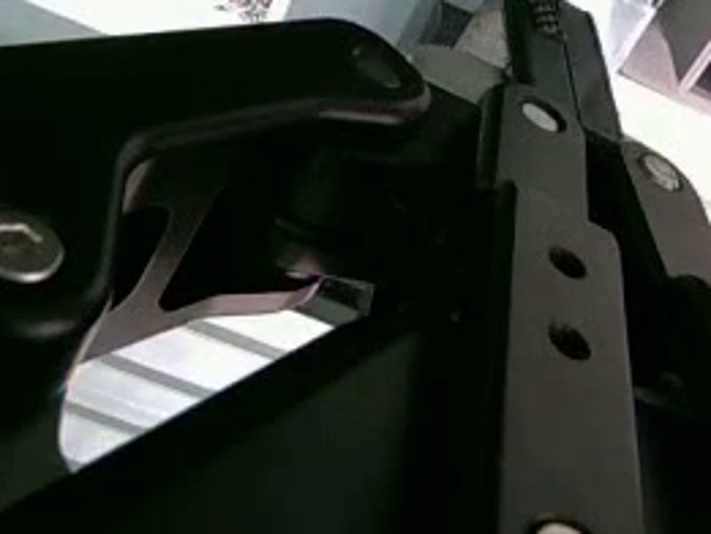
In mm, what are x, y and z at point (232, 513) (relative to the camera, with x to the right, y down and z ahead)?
(-8, 15, 72)

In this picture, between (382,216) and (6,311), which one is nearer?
(6,311)

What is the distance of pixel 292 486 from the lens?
0.075 metres

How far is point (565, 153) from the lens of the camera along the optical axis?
0.117m

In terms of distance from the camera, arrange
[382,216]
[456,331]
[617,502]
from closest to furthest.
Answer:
[617,502], [456,331], [382,216]

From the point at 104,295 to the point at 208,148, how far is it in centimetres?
2.4

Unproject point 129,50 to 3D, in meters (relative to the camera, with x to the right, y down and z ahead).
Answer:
(-0.021, -0.021, 0.103)

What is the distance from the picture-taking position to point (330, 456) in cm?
7.8

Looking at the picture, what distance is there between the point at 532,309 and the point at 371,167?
0.033m

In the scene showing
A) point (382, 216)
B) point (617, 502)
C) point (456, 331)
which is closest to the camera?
point (617, 502)

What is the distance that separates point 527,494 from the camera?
7.0 centimetres

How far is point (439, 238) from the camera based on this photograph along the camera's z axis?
0.115 meters

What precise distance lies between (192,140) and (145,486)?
3.6cm

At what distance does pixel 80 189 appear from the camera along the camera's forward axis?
86 millimetres

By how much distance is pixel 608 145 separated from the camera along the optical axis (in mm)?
126

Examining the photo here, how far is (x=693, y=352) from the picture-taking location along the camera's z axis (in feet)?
0.323

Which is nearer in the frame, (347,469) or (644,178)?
(347,469)

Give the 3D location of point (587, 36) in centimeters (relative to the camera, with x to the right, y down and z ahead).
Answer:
(3.3, -3.3, 15.1)

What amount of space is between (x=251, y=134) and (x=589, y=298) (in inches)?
1.39

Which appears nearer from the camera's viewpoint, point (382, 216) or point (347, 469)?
point (347, 469)

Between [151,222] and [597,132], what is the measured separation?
56mm

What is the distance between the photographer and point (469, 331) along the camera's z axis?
0.089 m

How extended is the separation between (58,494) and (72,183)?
0.085 feet
